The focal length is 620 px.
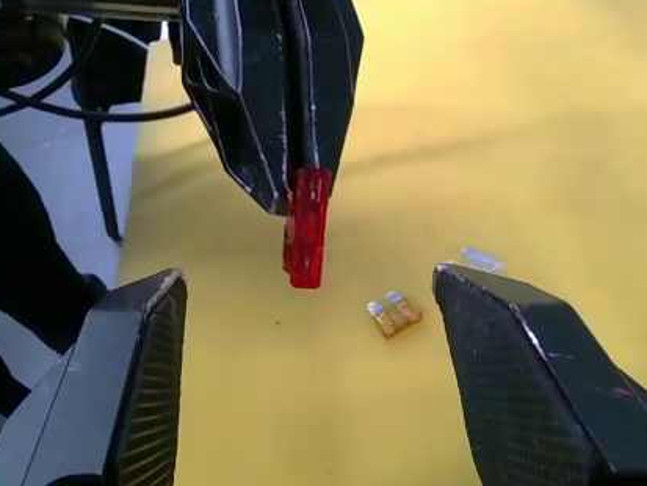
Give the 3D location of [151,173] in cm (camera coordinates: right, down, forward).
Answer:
(-10.7, -4.3, 36.8)

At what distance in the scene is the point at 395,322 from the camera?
25.9 cm

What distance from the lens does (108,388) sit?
64 millimetres

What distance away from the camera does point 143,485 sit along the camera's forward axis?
0.215 ft

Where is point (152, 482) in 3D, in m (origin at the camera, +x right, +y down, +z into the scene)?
(-0.020, 0.028, 0.069)

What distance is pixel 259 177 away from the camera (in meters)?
0.10

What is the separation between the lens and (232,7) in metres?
0.11

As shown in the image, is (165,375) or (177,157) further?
(177,157)

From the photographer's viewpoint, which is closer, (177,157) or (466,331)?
(466,331)

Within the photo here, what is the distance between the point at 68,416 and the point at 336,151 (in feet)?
0.20

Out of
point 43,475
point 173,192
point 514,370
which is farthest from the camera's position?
point 173,192

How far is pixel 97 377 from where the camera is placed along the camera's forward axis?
0.07m

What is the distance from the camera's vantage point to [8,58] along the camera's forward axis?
27.4cm

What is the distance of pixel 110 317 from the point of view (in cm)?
7.3

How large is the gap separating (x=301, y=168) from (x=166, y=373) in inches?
1.57

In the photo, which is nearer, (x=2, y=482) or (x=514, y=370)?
(x=2, y=482)

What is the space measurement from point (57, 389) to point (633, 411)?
6.1 centimetres

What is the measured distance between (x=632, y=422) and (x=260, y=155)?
63 mm

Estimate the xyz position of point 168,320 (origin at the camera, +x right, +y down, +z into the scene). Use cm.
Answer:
(-2.1, 1.1, 8.2)

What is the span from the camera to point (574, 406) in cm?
6.5

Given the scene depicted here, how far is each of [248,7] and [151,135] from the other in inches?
11.78

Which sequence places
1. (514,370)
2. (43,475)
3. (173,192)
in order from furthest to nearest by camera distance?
(173,192) → (514,370) → (43,475)
